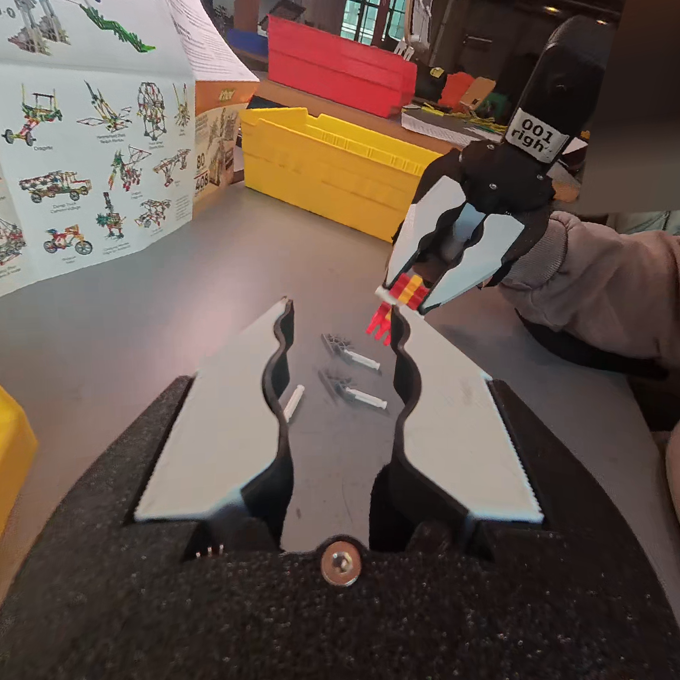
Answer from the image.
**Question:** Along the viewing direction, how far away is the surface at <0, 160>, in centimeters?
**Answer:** 23.5 cm

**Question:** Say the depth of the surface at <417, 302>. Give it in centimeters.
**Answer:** 20.6 cm

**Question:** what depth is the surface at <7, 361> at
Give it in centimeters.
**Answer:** 23.0 cm

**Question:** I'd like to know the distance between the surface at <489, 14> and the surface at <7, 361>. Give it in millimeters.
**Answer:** 6727 mm

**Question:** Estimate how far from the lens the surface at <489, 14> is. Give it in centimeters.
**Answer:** 475.2 cm

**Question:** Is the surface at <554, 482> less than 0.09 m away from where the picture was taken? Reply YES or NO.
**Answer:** YES

